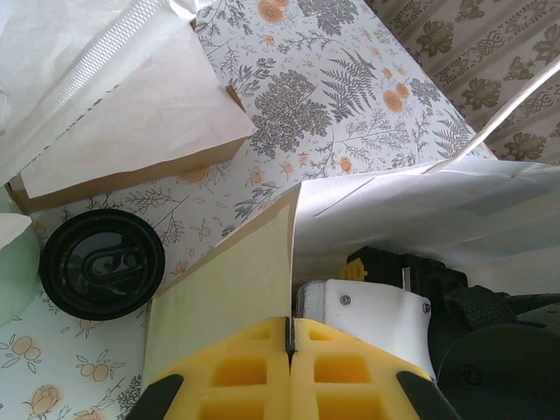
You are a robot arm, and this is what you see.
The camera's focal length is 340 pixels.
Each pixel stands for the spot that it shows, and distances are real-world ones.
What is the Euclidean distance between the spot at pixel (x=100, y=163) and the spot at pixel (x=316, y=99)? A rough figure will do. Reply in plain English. Between the spot at pixel (x=100, y=163) and the spot at pixel (x=316, y=99), the distance is 312 mm.
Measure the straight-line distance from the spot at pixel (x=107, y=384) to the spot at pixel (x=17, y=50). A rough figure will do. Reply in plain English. The real-world distance between the spot at pixel (x=107, y=384) and the spot at pixel (x=17, y=50) is approximately 290 mm.
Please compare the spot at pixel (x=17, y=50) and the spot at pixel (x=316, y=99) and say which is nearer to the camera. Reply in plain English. Comparing how far the spot at pixel (x=17, y=50) and the spot at pixel (x=316, y=99) are from the camera, the nearer is the spot at pixel (x=17, y=50).
